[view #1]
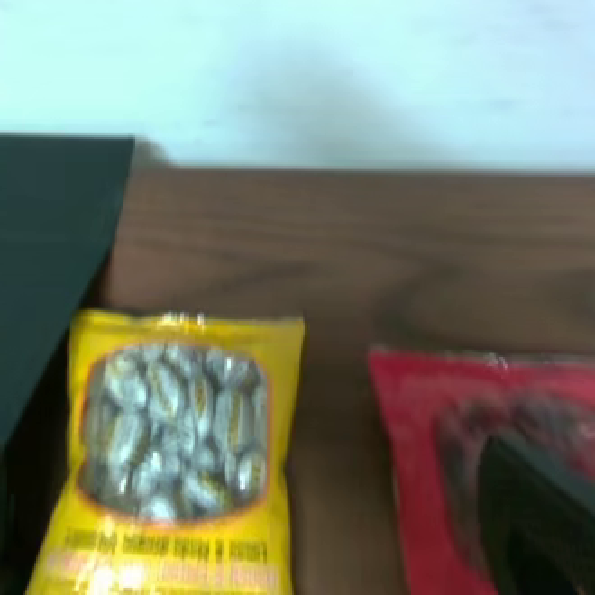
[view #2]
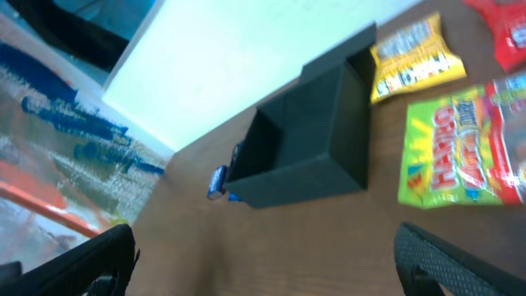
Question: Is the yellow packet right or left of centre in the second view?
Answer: Right.

